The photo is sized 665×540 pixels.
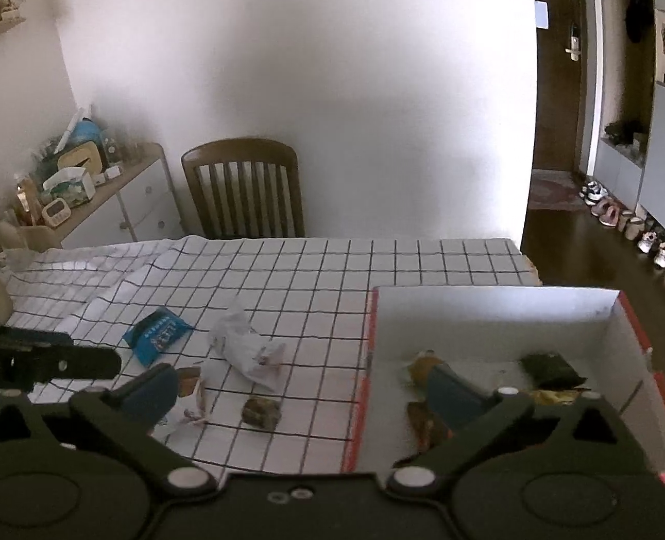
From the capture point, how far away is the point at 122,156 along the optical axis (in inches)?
47.34

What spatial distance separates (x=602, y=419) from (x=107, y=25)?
1.567 metres

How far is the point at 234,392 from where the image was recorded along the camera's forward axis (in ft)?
1.395

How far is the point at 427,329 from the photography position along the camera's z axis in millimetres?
408

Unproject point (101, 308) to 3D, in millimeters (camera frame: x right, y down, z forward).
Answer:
(-396, 65, 574)

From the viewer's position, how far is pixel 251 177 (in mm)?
1275

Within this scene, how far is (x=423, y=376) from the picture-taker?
1.286ft

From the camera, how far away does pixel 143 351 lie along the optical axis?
0.467 metres

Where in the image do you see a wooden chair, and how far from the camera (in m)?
(244, 184), 1.302 m

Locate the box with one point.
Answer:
(492, 324)

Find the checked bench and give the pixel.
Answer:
(311,287)

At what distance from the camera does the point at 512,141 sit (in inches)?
44.89

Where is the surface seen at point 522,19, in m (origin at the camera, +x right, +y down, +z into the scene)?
(0.605, -0.775, 0.895)

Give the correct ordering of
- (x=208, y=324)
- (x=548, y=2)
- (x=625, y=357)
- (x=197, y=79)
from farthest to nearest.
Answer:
1. (x=548, y=2)
2. (x=197, y=79)
3. (x=208, y=324)
4. (x=625, y=357)

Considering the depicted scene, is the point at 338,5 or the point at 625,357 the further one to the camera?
the point at 338,5

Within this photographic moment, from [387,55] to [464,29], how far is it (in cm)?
26.3

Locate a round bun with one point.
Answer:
[422,365]

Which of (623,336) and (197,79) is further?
(197,79)

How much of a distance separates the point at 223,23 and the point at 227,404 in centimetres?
114.5

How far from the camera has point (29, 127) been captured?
37.39 inches

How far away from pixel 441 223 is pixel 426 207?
88mm

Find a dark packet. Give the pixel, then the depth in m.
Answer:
[551,370], 0.349 m
